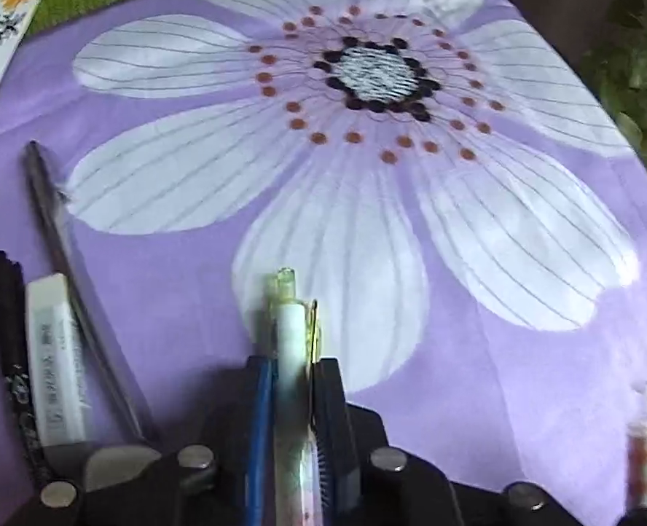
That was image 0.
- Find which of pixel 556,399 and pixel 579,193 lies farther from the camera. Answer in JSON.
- {"value": "pixel 579,193"}
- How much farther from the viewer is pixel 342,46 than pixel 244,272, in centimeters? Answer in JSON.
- {"value_cm": 4.2}
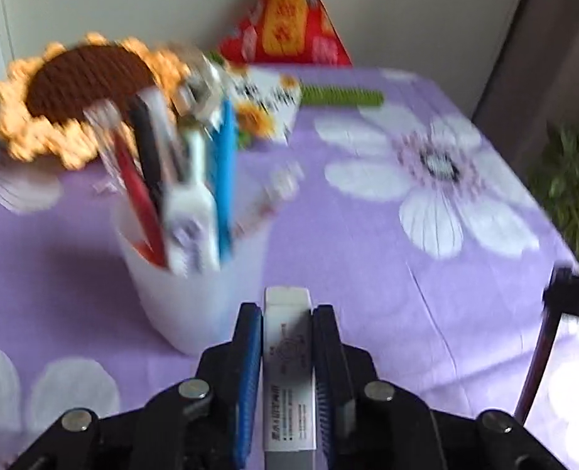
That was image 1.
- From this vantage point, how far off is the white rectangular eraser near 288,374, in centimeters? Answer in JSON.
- {"value_cm": 11.1}
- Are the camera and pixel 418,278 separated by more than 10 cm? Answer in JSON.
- {"value": true}
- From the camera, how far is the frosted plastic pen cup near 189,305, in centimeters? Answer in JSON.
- {"value_cm": 17.7}
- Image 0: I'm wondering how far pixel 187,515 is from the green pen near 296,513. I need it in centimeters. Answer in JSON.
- {"value_cm": 4.8}
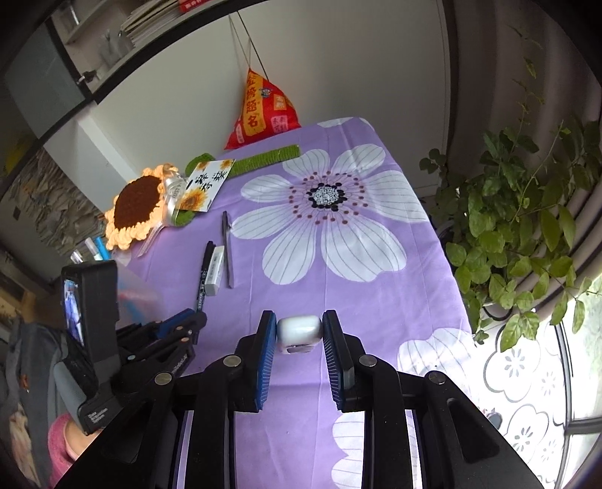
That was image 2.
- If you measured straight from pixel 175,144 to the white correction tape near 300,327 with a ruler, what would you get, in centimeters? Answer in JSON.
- {"value_cm": 71.8}
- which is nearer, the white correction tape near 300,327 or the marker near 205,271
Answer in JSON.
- {"value": "white correction tape"}
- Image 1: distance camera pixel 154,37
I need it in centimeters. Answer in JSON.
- {"value_cm": 58.3}
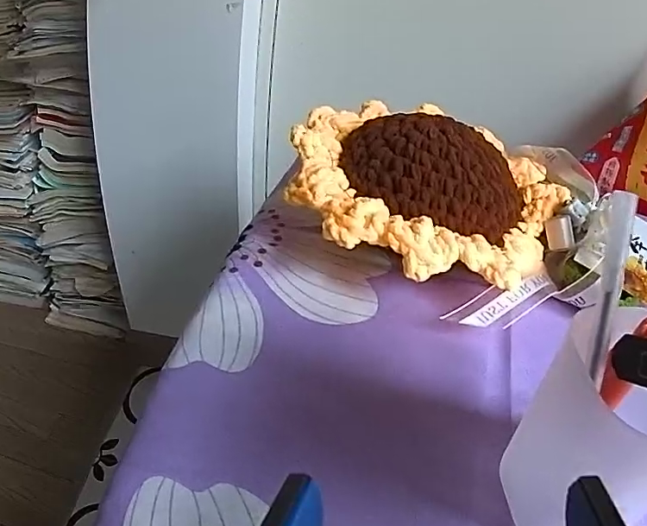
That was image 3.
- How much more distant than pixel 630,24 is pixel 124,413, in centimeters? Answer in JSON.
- {"value_cm": 35.0}
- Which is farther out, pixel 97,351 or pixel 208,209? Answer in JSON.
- {"value": "pixel 97,351"}
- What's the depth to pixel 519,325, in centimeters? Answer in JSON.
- {"value_cm": 31.7}
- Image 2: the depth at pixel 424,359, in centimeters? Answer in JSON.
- {"value_cm": 16.0}
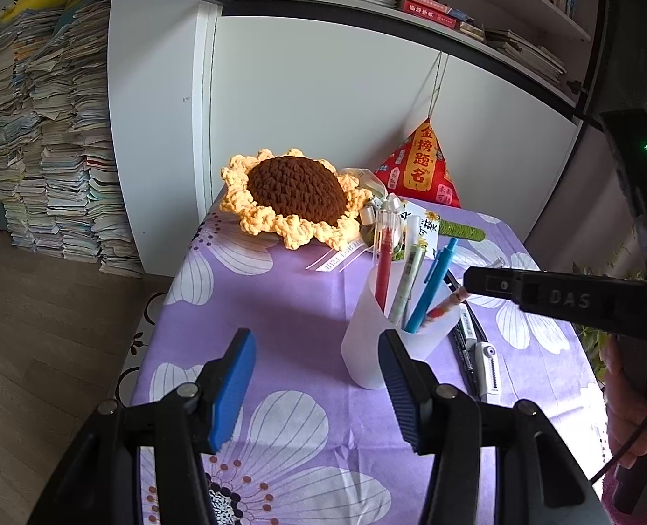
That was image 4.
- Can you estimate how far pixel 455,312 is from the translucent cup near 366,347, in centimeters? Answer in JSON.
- {"value_cm": 7.3}
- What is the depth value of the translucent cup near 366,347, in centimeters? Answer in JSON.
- {"value_cm": 21.4}
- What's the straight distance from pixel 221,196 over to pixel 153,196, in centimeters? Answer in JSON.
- {"value_cm": 37.8}
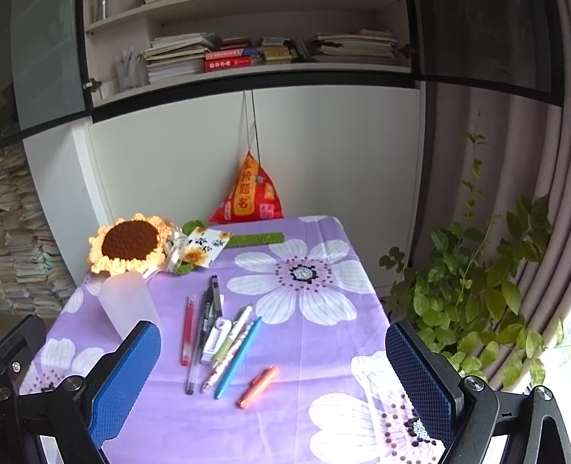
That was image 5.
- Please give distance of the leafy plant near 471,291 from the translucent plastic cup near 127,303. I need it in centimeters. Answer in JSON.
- {"value_cm": 66.9}
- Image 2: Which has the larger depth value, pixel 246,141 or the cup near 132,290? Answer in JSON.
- {"value": "pixel 246,141"}
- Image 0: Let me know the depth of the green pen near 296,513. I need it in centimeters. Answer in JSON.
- {"value_cm": 10.6}
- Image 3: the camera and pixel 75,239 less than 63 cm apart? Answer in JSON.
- {"value": false}
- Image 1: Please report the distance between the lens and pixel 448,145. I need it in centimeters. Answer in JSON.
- {"value_cm": 41.8}
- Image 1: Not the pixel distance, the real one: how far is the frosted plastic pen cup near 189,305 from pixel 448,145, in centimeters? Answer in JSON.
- {"value_cm": 36.4}
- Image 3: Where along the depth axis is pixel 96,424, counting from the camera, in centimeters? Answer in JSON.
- {"value_cm": 85.7}
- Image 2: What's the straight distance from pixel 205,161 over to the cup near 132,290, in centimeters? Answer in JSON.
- {"value_cm": 26.5}
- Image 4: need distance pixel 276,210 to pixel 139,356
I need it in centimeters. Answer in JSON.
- {"value_cm": 70.4}
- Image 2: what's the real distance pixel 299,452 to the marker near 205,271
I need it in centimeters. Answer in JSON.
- {"value_cm": 22.7}
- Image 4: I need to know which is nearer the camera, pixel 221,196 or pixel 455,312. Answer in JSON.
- {"value": "pixel 455,312"}
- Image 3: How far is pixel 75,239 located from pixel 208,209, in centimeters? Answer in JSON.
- {"value_cm": 35.9}
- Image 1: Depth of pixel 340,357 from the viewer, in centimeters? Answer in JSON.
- {"value_cm": 9.2}
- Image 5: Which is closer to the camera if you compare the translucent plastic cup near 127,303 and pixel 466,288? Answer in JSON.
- {"value": "translucent plastic cup near 127,303"}
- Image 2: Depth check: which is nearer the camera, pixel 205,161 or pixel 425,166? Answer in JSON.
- {"value": "pixel 205,161"}
